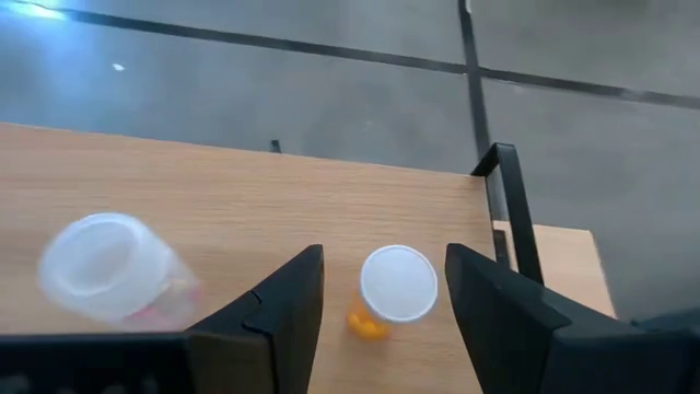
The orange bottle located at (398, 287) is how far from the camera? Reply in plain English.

Depth: 115 mm.

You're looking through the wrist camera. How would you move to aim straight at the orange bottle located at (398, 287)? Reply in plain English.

Just 3 mm to the right and 11 mm down.

